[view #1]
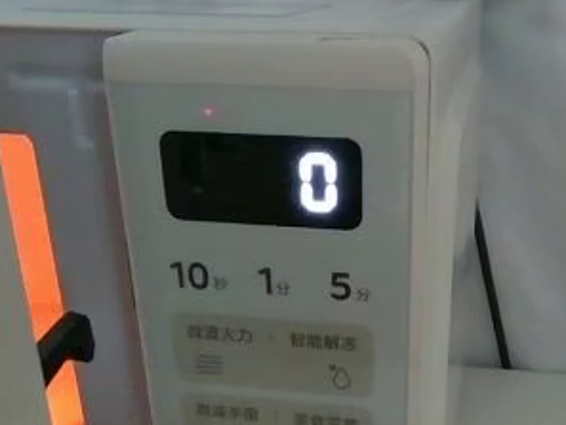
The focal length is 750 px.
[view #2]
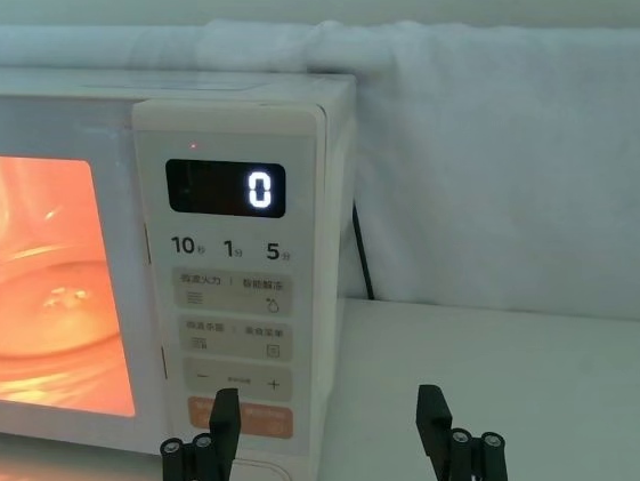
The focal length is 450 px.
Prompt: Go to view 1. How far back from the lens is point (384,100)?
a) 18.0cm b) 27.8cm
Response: a)

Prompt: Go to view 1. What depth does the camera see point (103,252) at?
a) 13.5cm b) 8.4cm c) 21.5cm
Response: c)

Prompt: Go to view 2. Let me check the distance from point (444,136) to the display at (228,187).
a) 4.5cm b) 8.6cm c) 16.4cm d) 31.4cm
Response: d)

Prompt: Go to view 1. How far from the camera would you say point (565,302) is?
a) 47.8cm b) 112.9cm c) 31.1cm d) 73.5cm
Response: a)

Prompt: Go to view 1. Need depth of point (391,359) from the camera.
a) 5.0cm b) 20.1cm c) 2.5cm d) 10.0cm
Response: b)

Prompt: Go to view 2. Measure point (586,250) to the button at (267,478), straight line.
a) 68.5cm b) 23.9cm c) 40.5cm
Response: c)

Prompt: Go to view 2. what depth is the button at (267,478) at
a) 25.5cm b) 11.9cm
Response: a)

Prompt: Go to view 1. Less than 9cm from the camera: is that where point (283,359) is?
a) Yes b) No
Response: b)

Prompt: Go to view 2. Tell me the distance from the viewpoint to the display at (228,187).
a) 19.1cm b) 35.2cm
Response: a)

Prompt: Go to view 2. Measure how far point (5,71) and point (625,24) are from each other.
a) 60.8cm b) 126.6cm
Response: a)

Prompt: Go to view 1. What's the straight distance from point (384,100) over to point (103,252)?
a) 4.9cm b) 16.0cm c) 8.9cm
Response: c)

